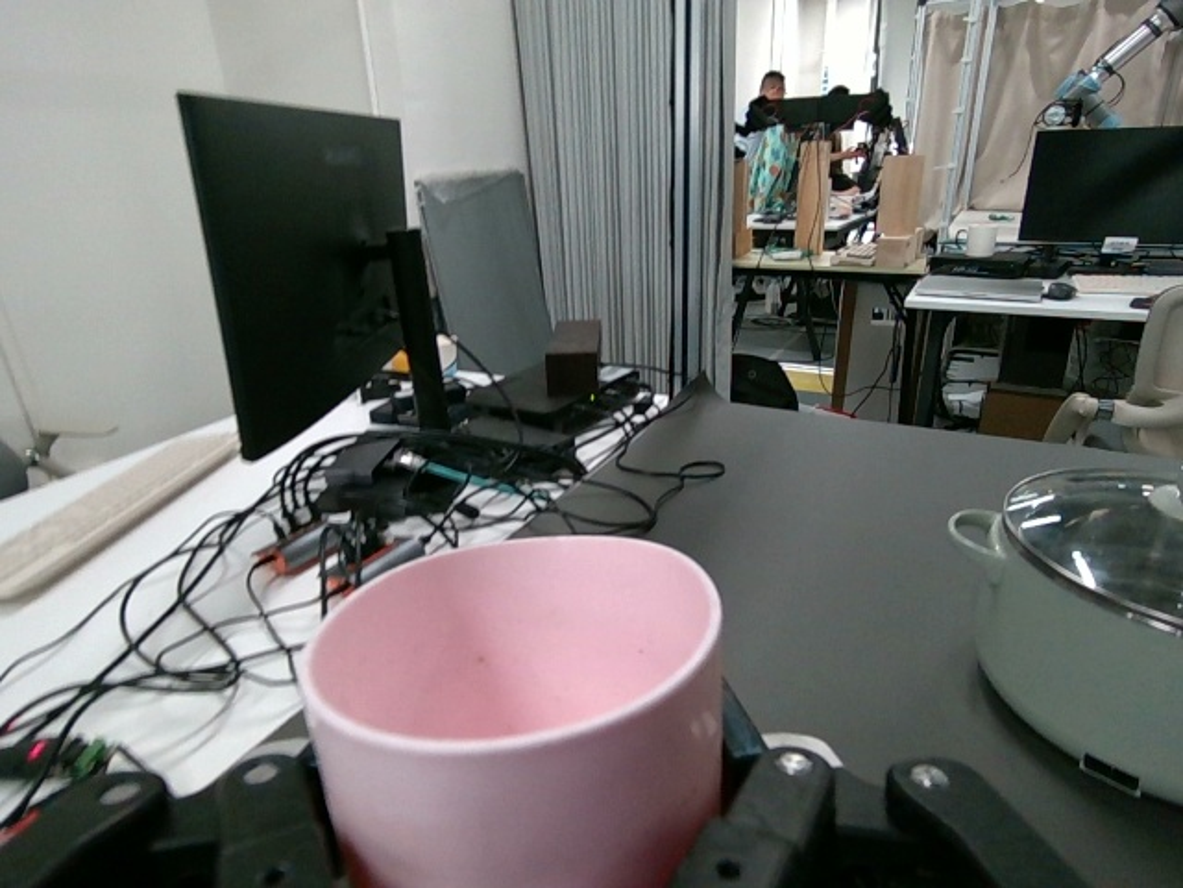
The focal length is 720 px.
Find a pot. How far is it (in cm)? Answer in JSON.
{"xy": [1078, 633], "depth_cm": 45.2}
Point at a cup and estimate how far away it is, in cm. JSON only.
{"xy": [514, 698], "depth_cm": 14.6}
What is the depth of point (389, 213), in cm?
97.0
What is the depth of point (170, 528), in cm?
88.0
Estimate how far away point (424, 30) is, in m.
2.01
